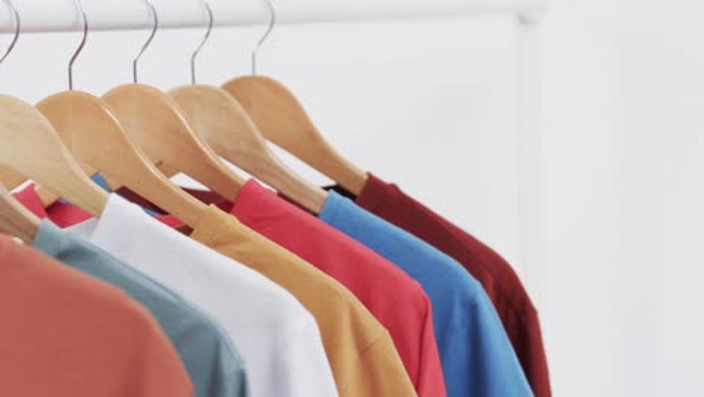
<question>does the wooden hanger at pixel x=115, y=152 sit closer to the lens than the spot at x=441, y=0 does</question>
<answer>yes</answer>
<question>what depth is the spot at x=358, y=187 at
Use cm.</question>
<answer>roughly 171.6 centimetres</answer>
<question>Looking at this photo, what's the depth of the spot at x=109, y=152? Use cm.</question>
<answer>roughly 154.2 centimetres</answer>
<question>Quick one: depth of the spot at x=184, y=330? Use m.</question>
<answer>roughly 1.368 metres</answer>
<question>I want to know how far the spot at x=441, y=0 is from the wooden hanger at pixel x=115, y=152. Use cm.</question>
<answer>roughly 48.1 centimetres</answer>
